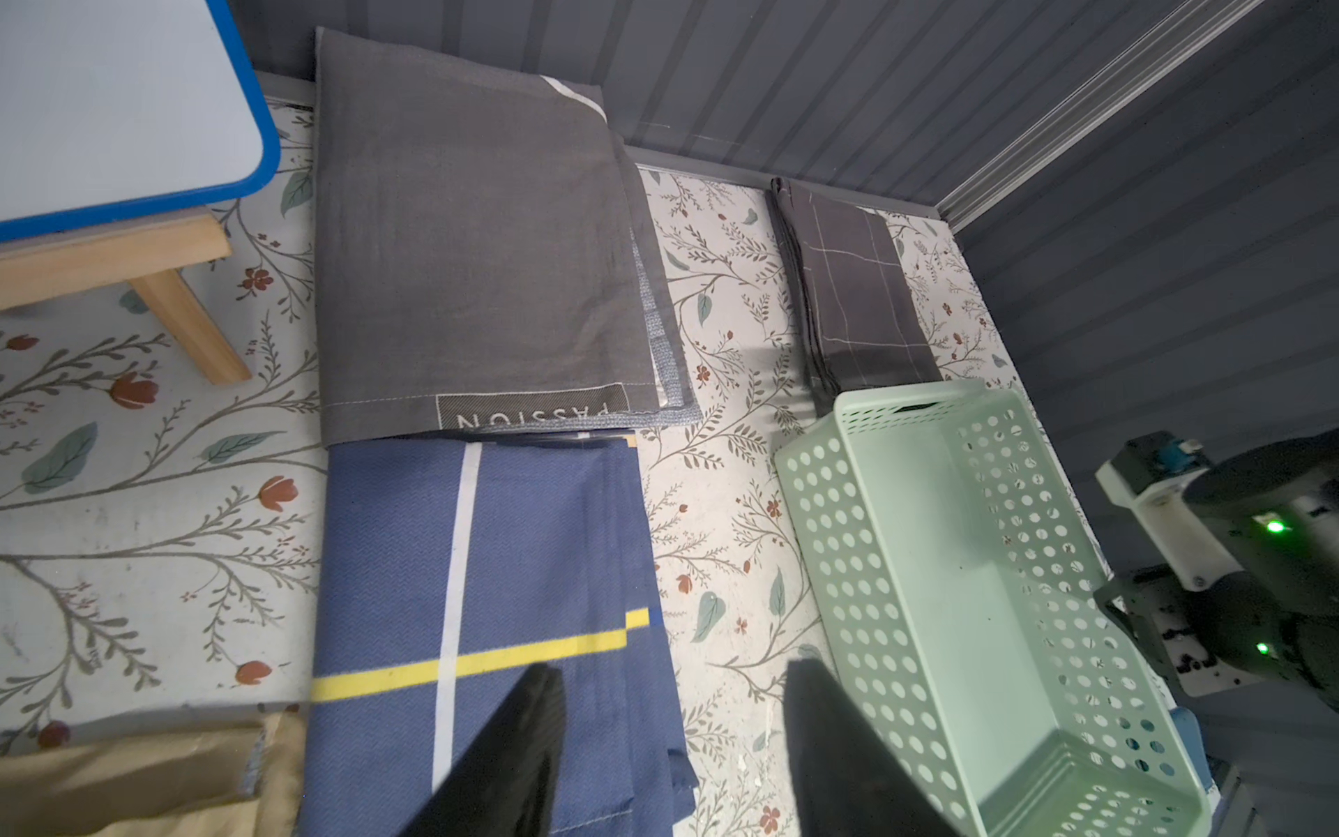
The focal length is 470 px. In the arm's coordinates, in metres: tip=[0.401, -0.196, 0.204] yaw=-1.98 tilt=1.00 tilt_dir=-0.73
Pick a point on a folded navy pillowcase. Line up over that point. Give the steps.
Folded navy pillowcase: at (508, 543)
Going straight down, the gripper lands at: (519, 671)
Offset right in the image ~ -0.014 m
Offset up in the image ~ 0.058 m
Image right, in the arm's axes = (cos(yaw), sin(yaw)) = (cos(-1.98), sin(-1.98)) = (-0.398, -0.917)
Image up, in the arm's axes = (-sin(yaw), cos(yaw)) = (0.917, -0.398)
Move = offset right * image right + offset up * image up = -0.014 * (-0.398, -0.917) + 0.058 * (0.917, -0.398) = (0.059, -0.010) m
New position = tip + move = (0.401, -0.196) + (0.059, -0.010) = (0.460, -0.206) m
Length of the move = sqrt(0.059**2 + (-0.010)**2) = 0.060 m
Lined up to begin with (within 0.02 m)? 0.060 >= 0.02, so no
